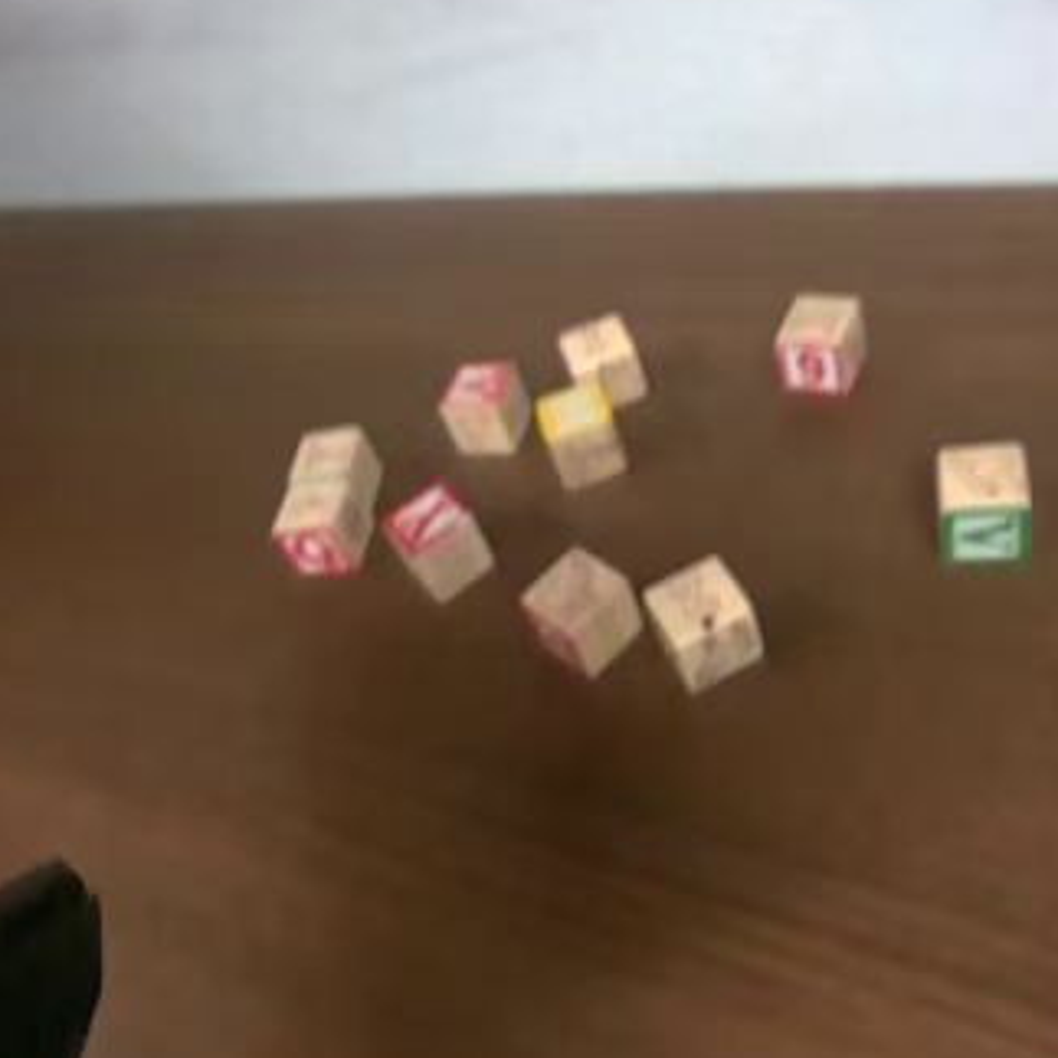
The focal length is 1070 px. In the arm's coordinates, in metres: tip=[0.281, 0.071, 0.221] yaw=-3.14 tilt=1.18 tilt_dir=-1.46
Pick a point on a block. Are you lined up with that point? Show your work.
Block: at (702, 620)
Spot straight below the gripper: below the picture
Offset right in the picture ≈ -0.018 m
Offset up in the picture ≈ 0.190 m
Picture right, in the arm's axes = (cos(yaw), sin(yaw)) = (cos(-3.14), sin(-3.14)) = (-1.000, -0.002)
Picture up, in the arm's axes = (-sin(yaw), cos(yaw)) = (0.002, -1.000)
Move = offset right × picture right + offset up × picture up = -0.018 × (-1.000, -0.002) + 0.190 × (0.002, -1.000) = (0.018, -0.190) m
Target = tip + move = (0.281, 0.071) + (0.018, -0.190) = (0.299, -0.119) m
Length of the move = √(0.018² + (-0.190)²) = 0.191 m
Lined up (within 0.02 m)? 0.191 ≥ 0.02, so no
